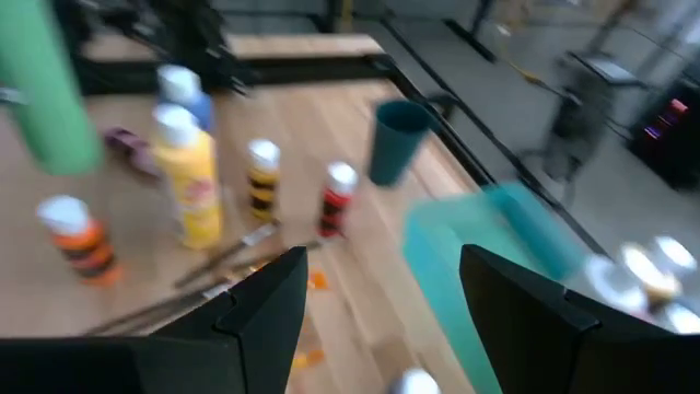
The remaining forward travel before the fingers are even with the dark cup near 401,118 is 41 centimeters.
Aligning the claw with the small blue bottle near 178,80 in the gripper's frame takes 18 centimeters left and 4 centimeters up.
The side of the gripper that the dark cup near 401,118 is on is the right.
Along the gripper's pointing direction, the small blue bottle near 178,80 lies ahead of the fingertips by 25 centimeters.
